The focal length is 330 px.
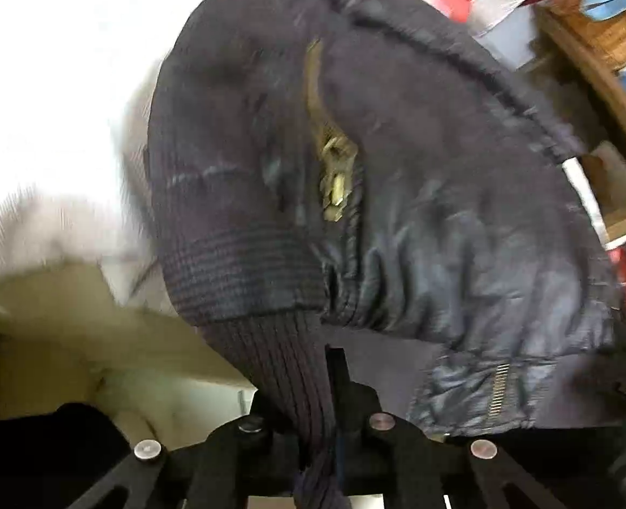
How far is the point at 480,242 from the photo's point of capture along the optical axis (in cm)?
19.9

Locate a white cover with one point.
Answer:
(14, 107)

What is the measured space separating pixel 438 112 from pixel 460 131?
2.5 centimetres

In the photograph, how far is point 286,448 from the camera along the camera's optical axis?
7.5 centimetres

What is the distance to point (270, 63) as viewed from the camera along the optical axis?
0.18 meters

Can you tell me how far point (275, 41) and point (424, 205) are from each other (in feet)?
0.49

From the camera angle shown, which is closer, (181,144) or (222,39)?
(181,144)

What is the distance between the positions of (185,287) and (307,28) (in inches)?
9.17

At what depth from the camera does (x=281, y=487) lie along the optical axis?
0.215ft

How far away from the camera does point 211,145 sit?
12.7 centimetres

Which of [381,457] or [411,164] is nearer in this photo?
[381,457]

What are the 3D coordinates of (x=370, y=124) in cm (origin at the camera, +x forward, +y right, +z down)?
(19.6, 3.6, -8.2)

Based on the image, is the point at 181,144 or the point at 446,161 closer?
the point at 181,144

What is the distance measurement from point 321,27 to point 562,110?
1216mm

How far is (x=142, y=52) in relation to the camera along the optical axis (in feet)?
0.53

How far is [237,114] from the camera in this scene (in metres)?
0.14

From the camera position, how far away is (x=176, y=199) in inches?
4.29

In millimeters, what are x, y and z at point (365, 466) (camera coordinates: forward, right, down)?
(68, 13, 51)
